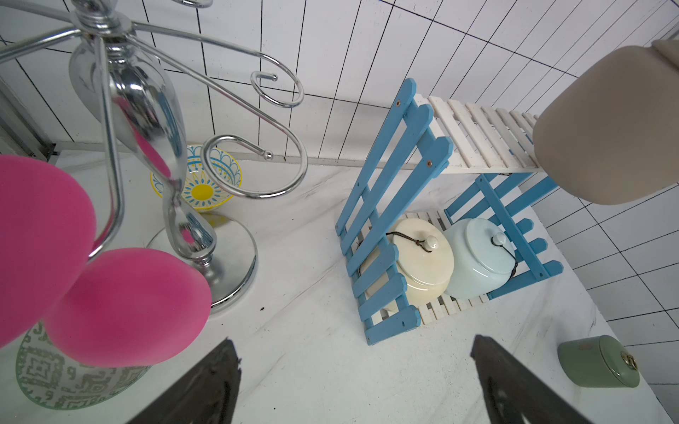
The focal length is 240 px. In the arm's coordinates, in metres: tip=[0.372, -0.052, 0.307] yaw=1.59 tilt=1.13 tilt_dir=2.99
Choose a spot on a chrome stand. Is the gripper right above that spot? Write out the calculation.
Chrome stand: pixel (121, 83)
Where the gripper would land: (276, 383)
Error right in the image ≈ -0.137 m
Error up in the image ≈ 0.121 m
Image right, in the arm's axes = (cos(yaw), sin(yaw)) = (cos(1.59), sin(1.59)) = (-0.019, 1.000)
Image up, in the arm's axes = (-sin(yaw), cos(yaw)) = (-1.000, -0.019)
Move = error right × image right + error up × image up = -0.137 × (-0.019, 1.000) + 0.121 × (-1.000, -0.019) = (-0.118, -0.139) m
New position = tip + move = (0.372, -0.052) + (-0.118, -0.139) = (0.254, -0.191) m
Length of the move = √((-0.118)² + (-0.139)²) = 0.182 m
Lined up (within 0.02 m)? 0.182 ≥ 0.02, so no
